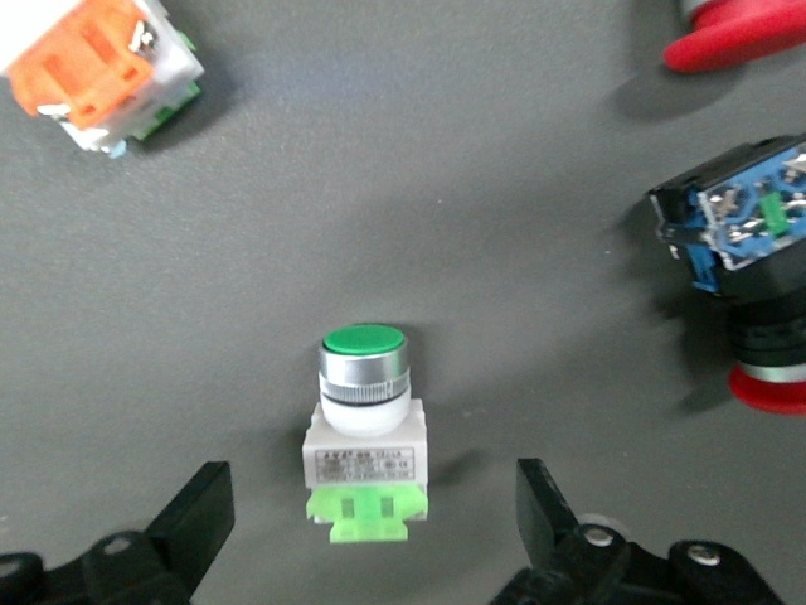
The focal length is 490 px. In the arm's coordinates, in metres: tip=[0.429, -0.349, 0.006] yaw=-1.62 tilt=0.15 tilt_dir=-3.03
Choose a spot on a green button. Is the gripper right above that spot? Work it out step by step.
Green button: at (364, 435)
Going straight down, the gripper lands at: (376, 492)
Offset right in the image ≈ -0.001 m
Offset up in the image ≈ 0.028 m
Image right, in the arm's axes = (cos(yaw), sin(yaw)) = (cos(-1.62), sin(-1.62)) = (-0.049, -0.999)
Image up, in the arm's axes = (-sin(yaw), cos(yaw)) = (0.999, -0.049)
Move = offset right · image right + offset up · image up = -0.001 · (-0.049, -0.999) + 0.028 · (0.999, -0.049) = (0.028, 0.000) m
Goal = tip + move = (0.429, -0.349) + (0.028, 0.000) = (0.457, -0.349) m
Length of the move = √(0.028² + 0.000²) = 0.028 m
Lined up (within 0.02 m)? 0.028 ≥ 0.02, so no
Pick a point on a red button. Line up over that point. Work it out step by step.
Red button: at (743, 39)
Going straight down, the gripper lands at: (376, 492)
Offset right in the image ≈ 0.094 m
Offset up in the image ≈ 0.133 m
Image right, in the arm's axes = (cos(yaw), sin(yaw)) = (cos(-1.62), sin(-1.62)) = (-0.049, -0.999)
Image up, in the arm's axes = (-sin(yaw), cos(yaw)) = (0.999, -0.049)
Move = offset right · image right + offset up · image up = 0.094 · (-0.049, -0.999) + 0.133 · (0.999, -0.049) = (0.128, -0.100) m
Goal = tip + move = (0.429, -0.349) + (0.128, -0.100) = (0.557, -0.449) m
Length of the move = √(0.128² + (-0.100)²) = 0.162 m
Already lined up (within 0.02 m)? 0.162 ≥ 0.02, so no
